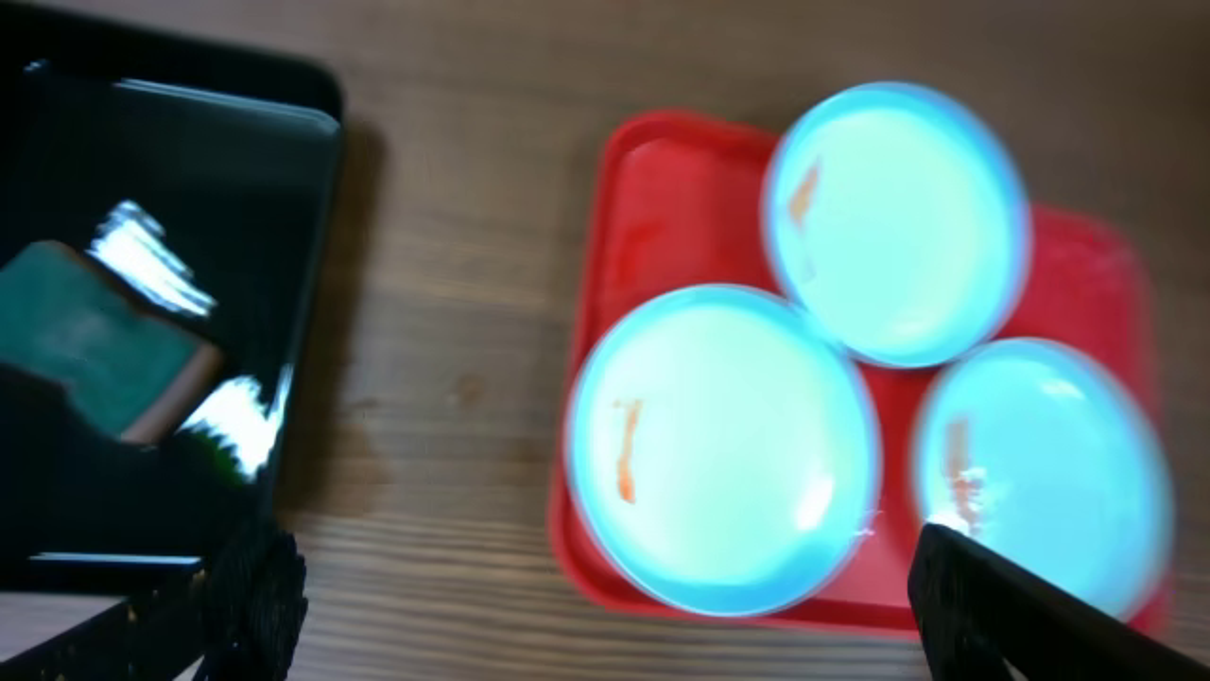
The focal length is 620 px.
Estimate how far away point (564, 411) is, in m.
0.35
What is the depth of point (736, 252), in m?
0.40
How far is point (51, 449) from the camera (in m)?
0.29
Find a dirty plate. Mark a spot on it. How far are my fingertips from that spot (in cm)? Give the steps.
Where the fingertips would meet: pixel (600, 560), depth ≈ 9.5 cm
Dirty plate: pixel (725, 466), depth ≈ 36.3 cm
Forward = object depth - fingertip depth = 36.3 - 9.5 = 26.8 cm
Right of the fingertips ≈ 7.1 cm
Down from the fingertips ≈ 3.9 cm
Total distance = √(forward² + right² + down²) = √(26.8² + 7.1² + 3.9²) = 28.0 cm
